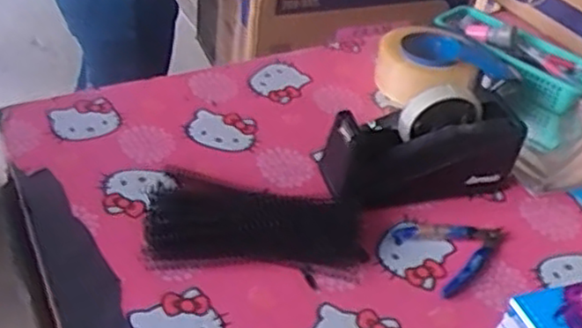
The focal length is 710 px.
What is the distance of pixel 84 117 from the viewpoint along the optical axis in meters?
0.850

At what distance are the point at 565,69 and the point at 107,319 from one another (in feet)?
2.315

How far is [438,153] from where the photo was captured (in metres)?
0.753

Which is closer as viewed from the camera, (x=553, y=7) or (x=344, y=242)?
(x=344, y=242)

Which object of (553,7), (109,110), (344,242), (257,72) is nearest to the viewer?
(344,242)

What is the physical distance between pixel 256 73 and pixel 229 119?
0.117m

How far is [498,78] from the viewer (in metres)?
0.911

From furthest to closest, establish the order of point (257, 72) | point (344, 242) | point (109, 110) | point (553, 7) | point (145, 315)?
1. point (553, 7)
2. point (257, 72)
3. point (109, 110)
4. point (344, 242)
5. point (145, 315)

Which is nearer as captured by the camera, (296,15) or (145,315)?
(145,315)

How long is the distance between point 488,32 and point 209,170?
46.7cm

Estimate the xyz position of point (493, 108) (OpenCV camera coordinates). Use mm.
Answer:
(222, -61, 787)

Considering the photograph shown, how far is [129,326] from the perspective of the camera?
0.631 metres

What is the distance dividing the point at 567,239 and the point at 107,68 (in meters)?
0.855

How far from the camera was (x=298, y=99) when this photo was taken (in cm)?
92.6

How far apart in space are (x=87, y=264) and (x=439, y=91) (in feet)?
1.324

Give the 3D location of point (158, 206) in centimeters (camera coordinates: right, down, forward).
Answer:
(-14.0, 4.5, 73.5)

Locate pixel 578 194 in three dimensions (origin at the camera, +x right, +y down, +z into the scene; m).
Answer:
(0.335, 0.035, 0.838)

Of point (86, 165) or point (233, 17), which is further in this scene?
point (233, 17)

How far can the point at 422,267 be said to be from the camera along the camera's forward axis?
2.352 feet

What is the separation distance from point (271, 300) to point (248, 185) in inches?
6.22

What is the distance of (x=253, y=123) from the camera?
87.8 cm

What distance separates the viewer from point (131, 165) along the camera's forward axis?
795mm

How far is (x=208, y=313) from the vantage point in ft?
2.134
